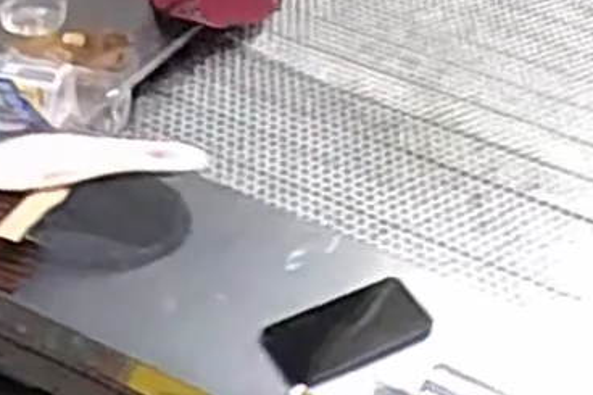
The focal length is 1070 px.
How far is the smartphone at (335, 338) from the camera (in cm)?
103.5
